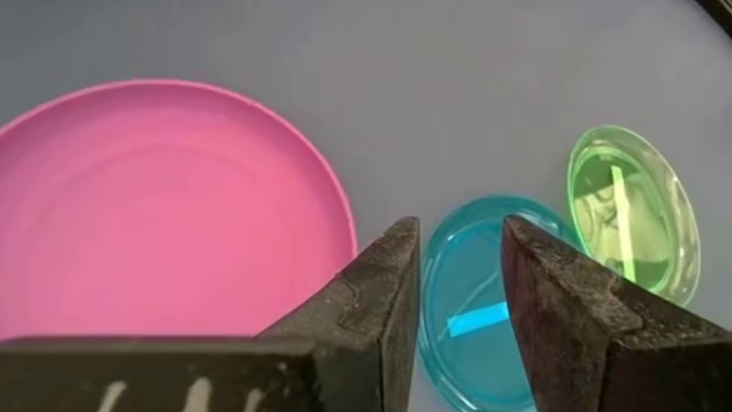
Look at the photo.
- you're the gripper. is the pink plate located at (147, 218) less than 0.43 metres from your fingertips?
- Yes.
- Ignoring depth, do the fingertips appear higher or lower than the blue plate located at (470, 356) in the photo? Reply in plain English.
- The fingertips are higher in the photo.
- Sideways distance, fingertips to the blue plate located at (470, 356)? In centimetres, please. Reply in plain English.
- Taken left-right from the claw, the blue plate located at (470, 356) is located 2.1 centimetres right.
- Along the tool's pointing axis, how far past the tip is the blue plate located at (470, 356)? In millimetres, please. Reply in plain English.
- In the pointing direction, the distance still to close between the jaws and the blue plate located at (470, 356) is 144 millimetres.
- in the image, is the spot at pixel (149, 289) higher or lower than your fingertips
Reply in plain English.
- In the image, the spot at pixel (149, 289) appears lower than the fingertips.
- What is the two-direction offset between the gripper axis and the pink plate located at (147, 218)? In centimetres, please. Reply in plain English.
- In gripper coordinates, pointing the fingers straight at the pink plate located at (147, 218) calls for a shift of 15.2 centimetres left and 5.6 centimetres down.
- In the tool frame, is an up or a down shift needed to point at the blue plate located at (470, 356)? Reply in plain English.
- In the end effector's frame, the vertical direction toward the blue plate located at (470, 356) is down.
